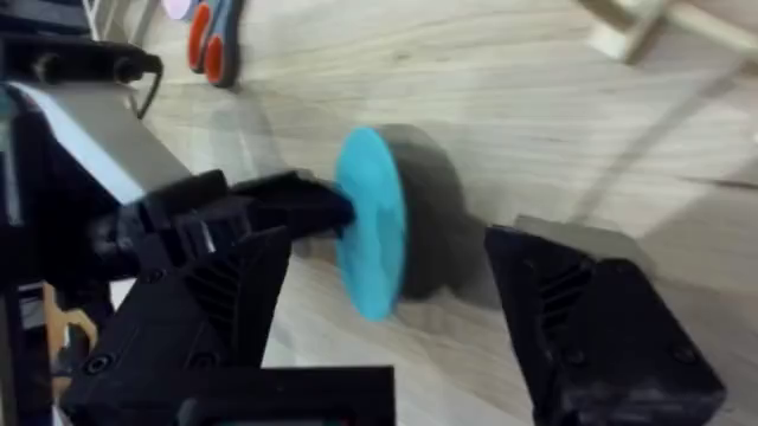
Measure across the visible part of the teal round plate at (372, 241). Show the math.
Actual size: about 11.2 cm
Opposite edges: (370, 129), (373, 319)
Size in pixels = sqrt((373 - 370)^2 + (319 - 129)^2) = 190 px
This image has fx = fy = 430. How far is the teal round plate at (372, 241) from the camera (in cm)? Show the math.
Distance from the camera = focal length * actual size / size in pixels = 430 * 11.2 / 190 = 25.3 cm
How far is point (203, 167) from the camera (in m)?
0.46
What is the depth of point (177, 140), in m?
0.50
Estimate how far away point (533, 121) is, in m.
0.21
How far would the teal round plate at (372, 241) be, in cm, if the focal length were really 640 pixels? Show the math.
Distance from the camera = focal length * actual size / size in pixels = 640 * 11.2 / 190 = 37.7 cm
